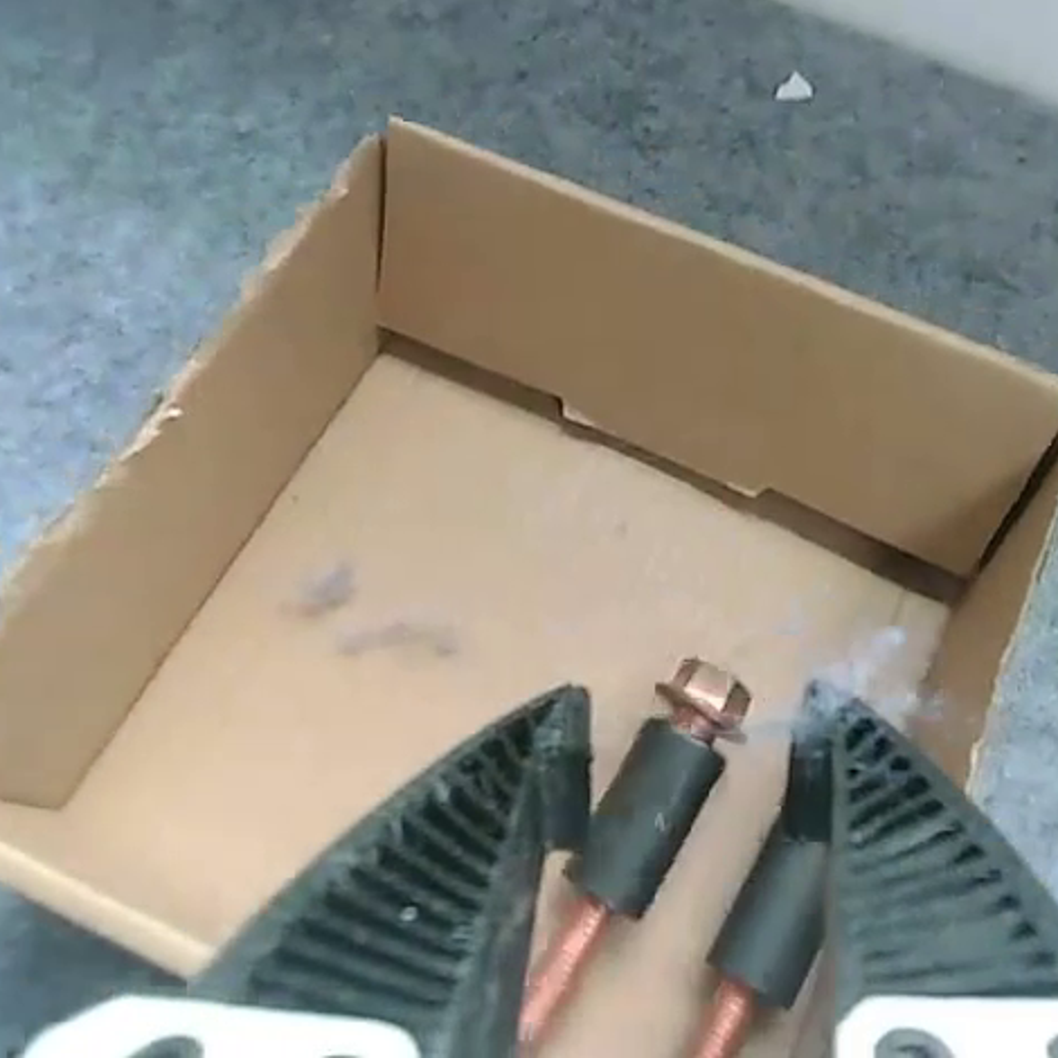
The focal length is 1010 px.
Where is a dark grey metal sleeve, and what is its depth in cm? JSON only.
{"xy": [647, 811], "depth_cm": 18.4}
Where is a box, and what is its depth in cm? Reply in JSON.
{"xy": [507, 437], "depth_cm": 23.7}
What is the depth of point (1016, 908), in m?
0.089
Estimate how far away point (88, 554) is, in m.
0.175
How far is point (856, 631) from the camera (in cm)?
22.3
